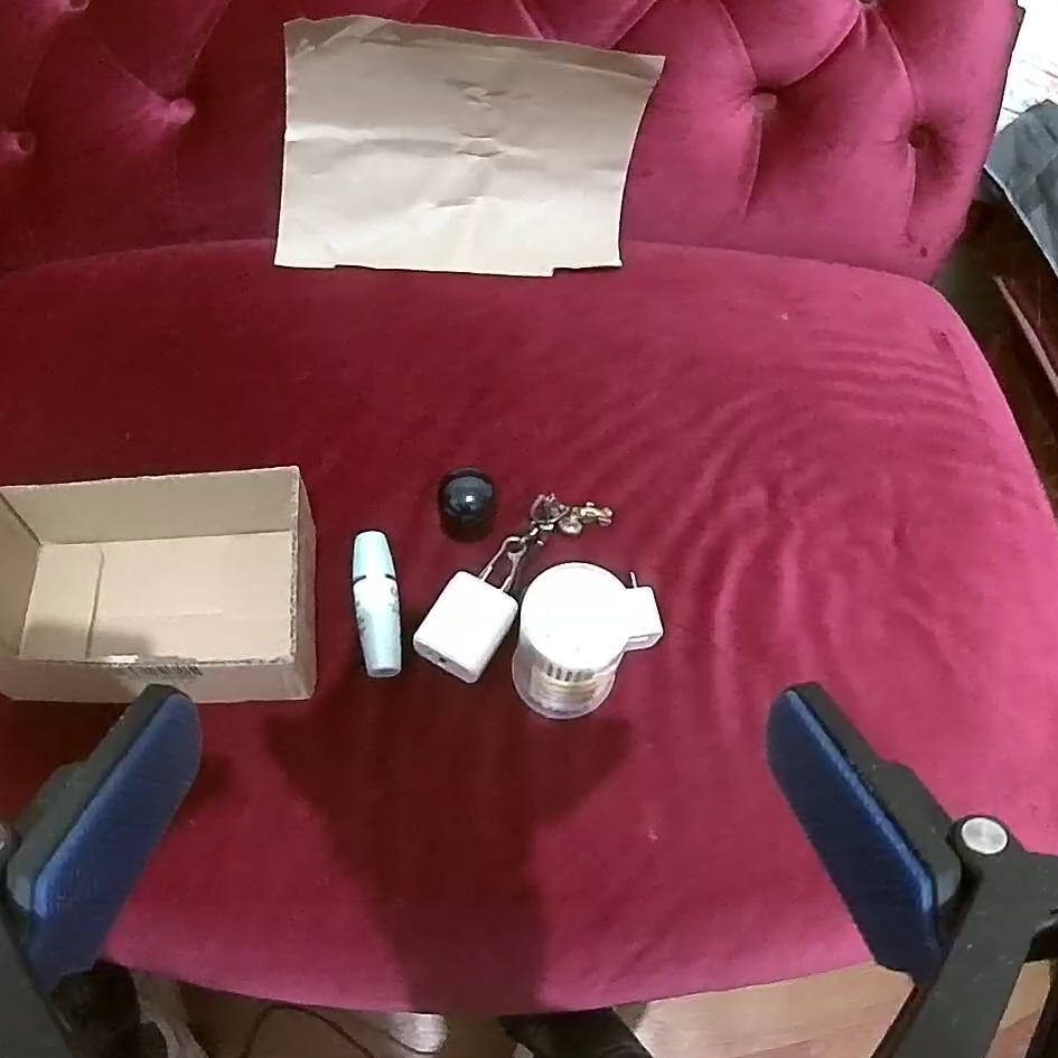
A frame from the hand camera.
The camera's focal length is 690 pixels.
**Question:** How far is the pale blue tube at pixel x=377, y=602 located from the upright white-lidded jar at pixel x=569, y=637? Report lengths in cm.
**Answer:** 12.2 cm

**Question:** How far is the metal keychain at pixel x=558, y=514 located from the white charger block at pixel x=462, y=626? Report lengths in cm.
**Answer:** 10.3 cm

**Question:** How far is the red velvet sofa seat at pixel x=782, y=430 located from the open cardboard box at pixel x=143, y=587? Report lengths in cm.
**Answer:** 46.5 cm

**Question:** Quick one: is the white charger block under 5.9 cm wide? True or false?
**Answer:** true

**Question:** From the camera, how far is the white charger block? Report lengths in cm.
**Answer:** 37.9 cm

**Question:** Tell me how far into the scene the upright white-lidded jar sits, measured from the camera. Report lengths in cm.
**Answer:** 32.0 cm

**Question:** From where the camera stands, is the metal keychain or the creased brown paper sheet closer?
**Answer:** the metal keychain

